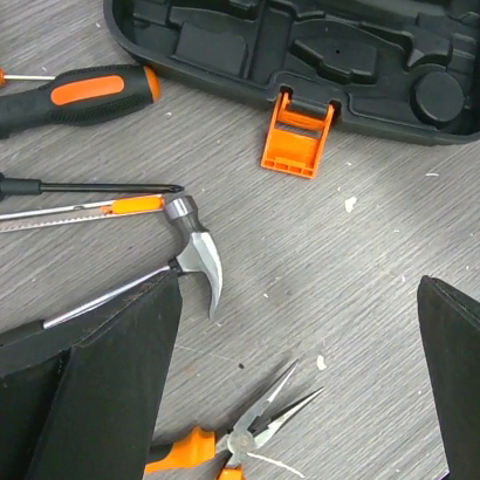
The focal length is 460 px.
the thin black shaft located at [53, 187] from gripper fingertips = 19 centimetres
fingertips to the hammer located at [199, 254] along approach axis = 8 centimetres
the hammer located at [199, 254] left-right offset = Left: 6 centimetres
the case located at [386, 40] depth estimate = 31 centimetres
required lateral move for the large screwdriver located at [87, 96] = Left
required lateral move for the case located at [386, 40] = Right
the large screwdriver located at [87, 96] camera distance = 25 centimetres
